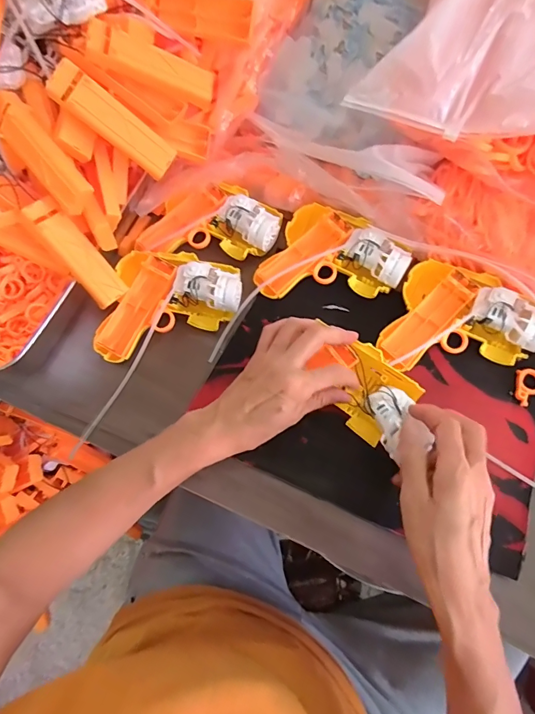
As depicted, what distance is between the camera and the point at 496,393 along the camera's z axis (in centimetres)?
38.5

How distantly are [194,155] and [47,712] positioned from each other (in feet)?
1.50

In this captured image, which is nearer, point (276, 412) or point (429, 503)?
point (429, 503)

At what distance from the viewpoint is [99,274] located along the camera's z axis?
1.276 ft

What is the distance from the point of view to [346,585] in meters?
0.52

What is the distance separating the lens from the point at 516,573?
0.33 meters

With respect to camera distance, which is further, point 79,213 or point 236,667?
point 79,213

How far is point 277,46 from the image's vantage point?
40.2 centimetres

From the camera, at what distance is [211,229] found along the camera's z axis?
444mm

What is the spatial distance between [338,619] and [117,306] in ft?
1.47

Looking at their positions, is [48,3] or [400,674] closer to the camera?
[48,3]

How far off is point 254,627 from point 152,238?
417mm

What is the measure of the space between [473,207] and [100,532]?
42.9 centimetres

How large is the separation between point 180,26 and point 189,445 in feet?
1.31

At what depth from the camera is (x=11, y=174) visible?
1.265 feet

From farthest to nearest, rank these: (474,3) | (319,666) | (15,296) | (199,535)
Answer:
1. (199,535)
2. (15,296)
3. (319,666)
4. (474,3)

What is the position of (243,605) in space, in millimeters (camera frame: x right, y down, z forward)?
(-25, 260, 415)

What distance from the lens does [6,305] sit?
41.2cm

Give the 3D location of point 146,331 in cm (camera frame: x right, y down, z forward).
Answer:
(-12.3, -2.6, 40.6)

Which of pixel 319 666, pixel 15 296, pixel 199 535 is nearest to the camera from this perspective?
pixel 319 666

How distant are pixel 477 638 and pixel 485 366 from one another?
233 mm

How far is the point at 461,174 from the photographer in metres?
0.39

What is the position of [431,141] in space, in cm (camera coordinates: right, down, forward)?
(15.2, -20.1, 36.7)
